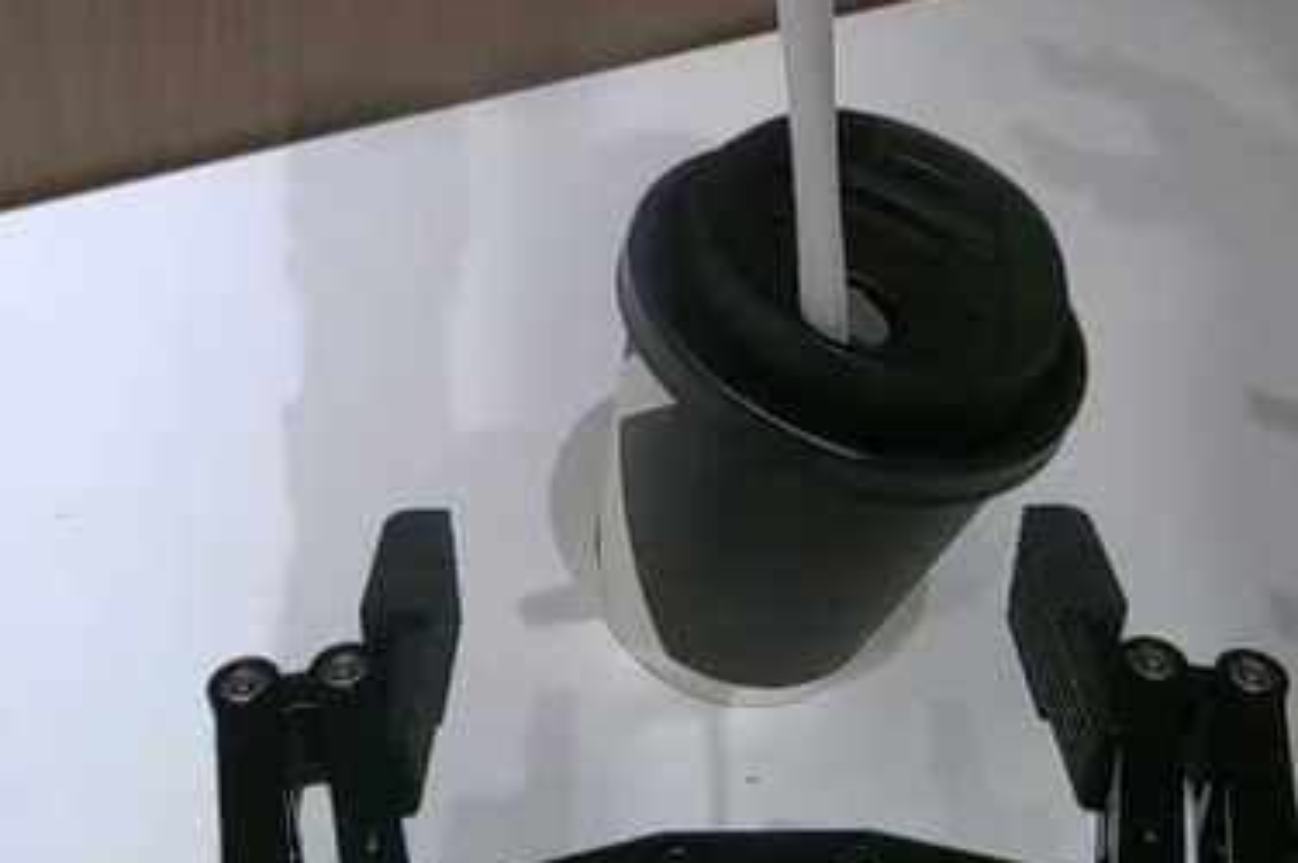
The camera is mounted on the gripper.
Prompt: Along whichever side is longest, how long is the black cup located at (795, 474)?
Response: 12.1 cm.

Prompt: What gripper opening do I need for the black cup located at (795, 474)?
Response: 8.0 cm.

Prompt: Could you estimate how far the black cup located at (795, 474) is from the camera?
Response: 22.9 cm.

